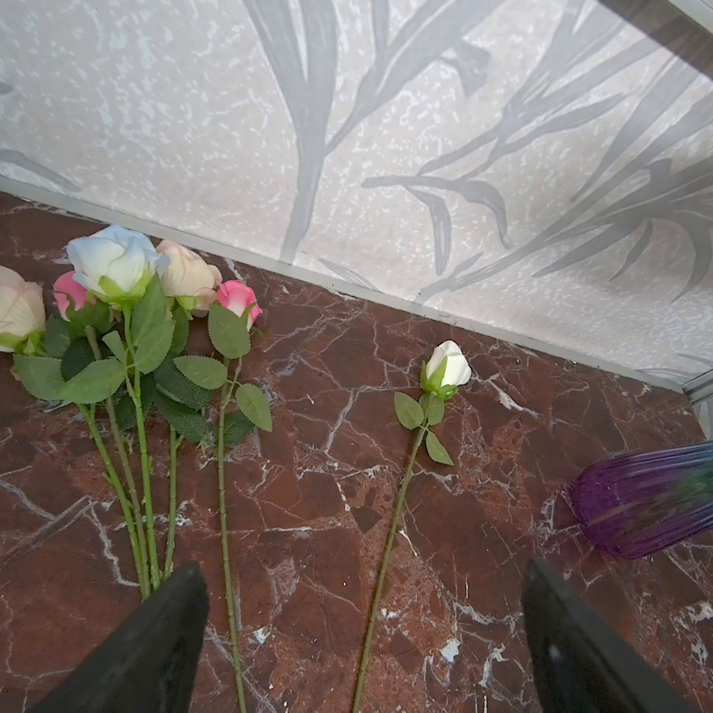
If this photo were printed on thin paper, held up to a light and viewed from the back, on which side would the bouquet at (101, 355) be: left or right?
1) right 2) left

1)

For someone opposite the camera, to bring the thick olive-green flower stem at (398, 508) closer to the bouquet at (101, 355), should I say move it to your left or right?
1) right 2) left

1)

